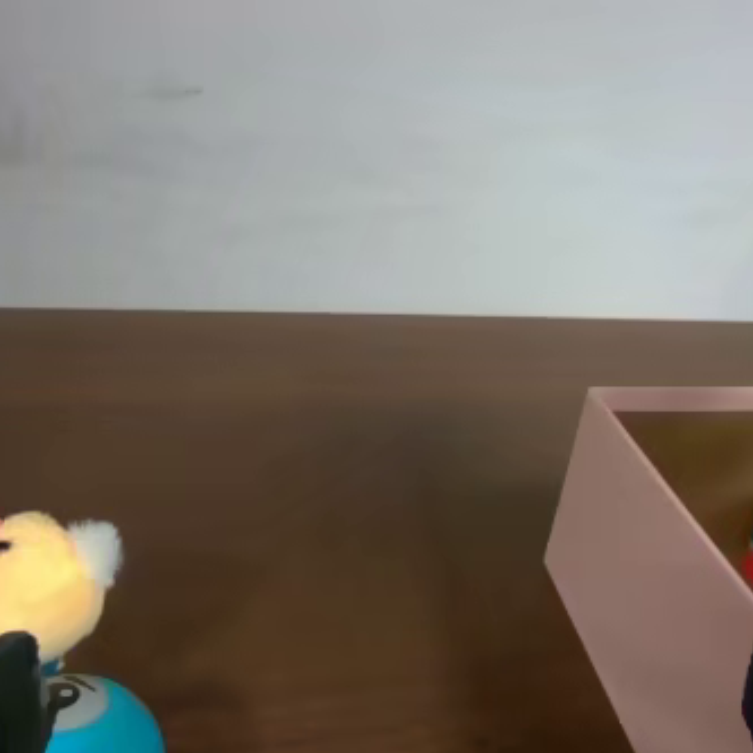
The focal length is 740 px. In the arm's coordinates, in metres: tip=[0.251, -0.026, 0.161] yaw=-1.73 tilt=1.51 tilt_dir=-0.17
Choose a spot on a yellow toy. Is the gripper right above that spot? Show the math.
Yellow toy: at (23, 566)
Spot straight below the gripper: below the image
Gap right in the image ≈ -0.114 m
Gap up in the image ≈ 0.115 m
Image right, in the arm's axes = (cos(yaw), sin(yaw)) = (cos(-1.73), sin(-1.73)) = (-0.159, -0.987)
Image up, in the arm's axes = (-sin(yaw), cos(yaw)) = (0.987, -0.159)
Move = gap right * image right + gap up * image up = -0.114 * (-0.159, -0.987) + 0.115 * (0.987, -0.159) = (0.132, 0.094) m
New position = tip + move = (0.251, -0.026) + (0.132, 0.094) = (0.383, 0.068) m
Length of the move = sqrt(0.132^2 + 0.094^2) = 0.162 m
Lined up (within 0.02 m)? 0.162 >= 0.02, so no
